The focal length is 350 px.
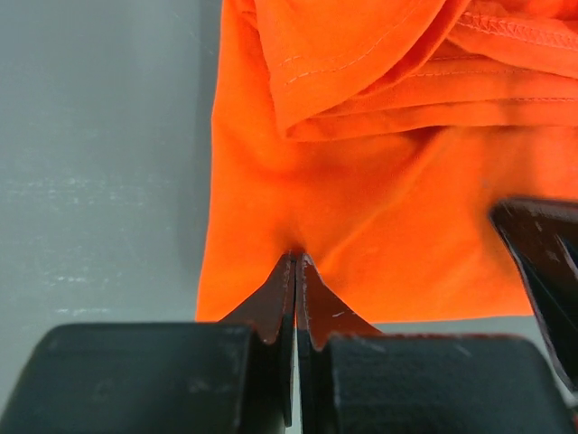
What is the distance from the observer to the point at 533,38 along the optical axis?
135mm

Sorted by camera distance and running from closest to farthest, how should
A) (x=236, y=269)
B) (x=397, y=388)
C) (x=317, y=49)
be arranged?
(x=397, y=388)
(x=317, y=49)
(x=236, y=269)

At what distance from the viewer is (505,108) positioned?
147 millimetres

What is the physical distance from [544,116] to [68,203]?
21.2 cm

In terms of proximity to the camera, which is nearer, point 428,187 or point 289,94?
point 289,94

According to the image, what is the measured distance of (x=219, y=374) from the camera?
1.24 inches

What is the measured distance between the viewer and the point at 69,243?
159mm

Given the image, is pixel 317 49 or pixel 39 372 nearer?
pixel 39 372

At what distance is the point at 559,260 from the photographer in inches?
5.31

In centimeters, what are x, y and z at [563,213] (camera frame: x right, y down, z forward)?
(10.2, -0.1, 13.2)

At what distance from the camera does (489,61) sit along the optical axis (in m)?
0.14

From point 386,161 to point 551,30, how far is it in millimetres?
80

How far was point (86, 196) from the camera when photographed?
0.15 meters

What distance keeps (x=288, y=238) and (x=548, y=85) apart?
127 mm

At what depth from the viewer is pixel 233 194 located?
0.15 m

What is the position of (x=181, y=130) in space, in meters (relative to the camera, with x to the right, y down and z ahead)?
(-0.049, -0.038, 0.155)

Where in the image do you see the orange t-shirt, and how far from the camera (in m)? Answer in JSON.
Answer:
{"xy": [397, 208], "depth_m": 0.157}

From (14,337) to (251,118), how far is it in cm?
15.1
